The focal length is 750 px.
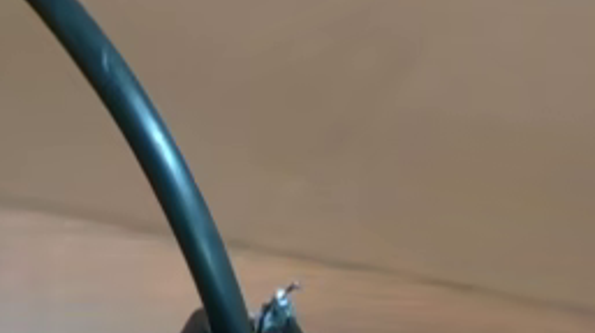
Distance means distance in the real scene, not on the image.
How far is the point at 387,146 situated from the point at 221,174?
15.2 centimetres

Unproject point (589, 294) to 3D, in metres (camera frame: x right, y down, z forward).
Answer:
(0.370, 0.161, 1.005)

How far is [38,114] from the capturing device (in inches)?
23.22

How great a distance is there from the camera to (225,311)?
0.09 metres

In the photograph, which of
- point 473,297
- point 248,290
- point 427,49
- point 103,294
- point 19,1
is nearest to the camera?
point 19,1

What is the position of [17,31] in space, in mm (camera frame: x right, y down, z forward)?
(-199, -96, 515)

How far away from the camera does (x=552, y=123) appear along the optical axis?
2.237ft

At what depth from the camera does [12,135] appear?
60.7cm

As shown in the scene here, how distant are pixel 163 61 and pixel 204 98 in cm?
5.3

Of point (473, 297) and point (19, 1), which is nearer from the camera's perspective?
point (19, 1)

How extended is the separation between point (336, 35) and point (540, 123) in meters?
0.23

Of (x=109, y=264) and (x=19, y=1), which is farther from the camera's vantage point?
(x=109, y=264)

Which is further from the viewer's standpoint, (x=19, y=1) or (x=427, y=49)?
(x=427, y=49)

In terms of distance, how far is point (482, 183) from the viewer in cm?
75.1

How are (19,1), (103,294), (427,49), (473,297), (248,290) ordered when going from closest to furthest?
(19,1), (427,49), (103,294), (248,290), (473,297)

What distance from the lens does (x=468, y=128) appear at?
0.68m

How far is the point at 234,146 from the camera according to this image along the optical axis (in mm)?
655

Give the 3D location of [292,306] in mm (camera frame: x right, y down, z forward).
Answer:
(-6, 141, 788)

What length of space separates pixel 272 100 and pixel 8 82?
8.12 inches

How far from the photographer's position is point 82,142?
62.7 centimetres

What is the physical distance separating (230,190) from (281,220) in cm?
7.8

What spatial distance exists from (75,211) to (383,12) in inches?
13.91

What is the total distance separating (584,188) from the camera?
0.78 metres
